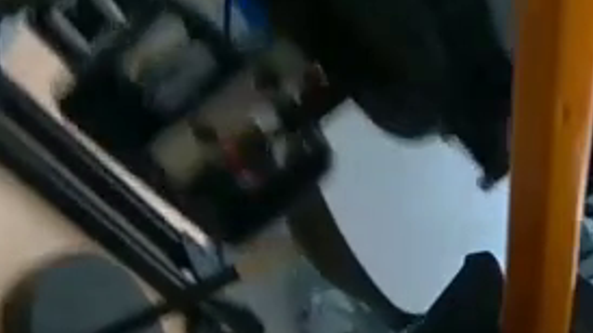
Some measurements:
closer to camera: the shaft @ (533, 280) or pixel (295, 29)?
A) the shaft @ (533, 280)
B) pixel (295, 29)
A
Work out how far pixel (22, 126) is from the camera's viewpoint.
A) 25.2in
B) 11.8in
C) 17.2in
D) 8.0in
A
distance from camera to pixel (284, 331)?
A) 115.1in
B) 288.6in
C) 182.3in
A
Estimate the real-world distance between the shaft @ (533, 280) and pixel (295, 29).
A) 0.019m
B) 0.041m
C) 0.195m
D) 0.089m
D
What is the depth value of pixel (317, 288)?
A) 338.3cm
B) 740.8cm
A
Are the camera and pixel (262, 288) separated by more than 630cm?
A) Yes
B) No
B
